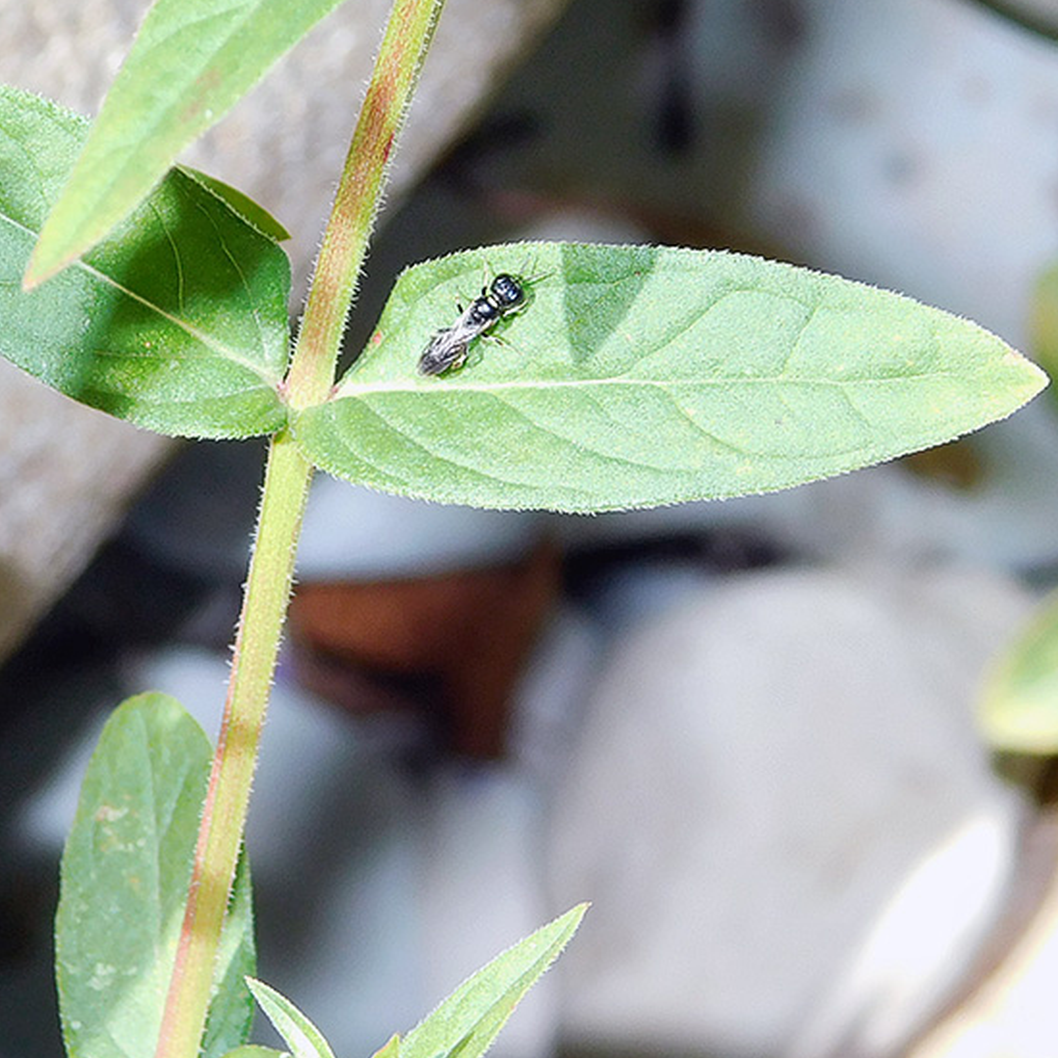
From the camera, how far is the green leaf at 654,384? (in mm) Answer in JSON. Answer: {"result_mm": 167}
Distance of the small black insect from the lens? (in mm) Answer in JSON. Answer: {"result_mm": 170}
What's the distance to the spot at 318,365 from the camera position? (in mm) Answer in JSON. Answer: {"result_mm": 172}
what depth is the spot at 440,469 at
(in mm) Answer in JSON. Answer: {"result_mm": 169}
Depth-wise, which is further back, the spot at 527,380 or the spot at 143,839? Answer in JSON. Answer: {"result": "spot at 143,839"}
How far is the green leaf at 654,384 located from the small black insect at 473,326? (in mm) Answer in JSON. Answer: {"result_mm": 10}
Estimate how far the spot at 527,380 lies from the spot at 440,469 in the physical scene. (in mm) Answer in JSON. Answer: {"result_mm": 7}
